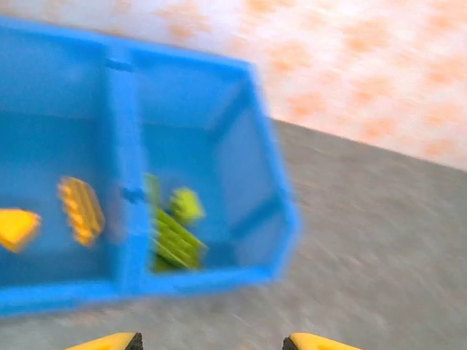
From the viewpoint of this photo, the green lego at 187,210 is 0.38 meters away.
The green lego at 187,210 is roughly 0.03 meters across.
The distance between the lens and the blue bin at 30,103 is 0.38 meters.
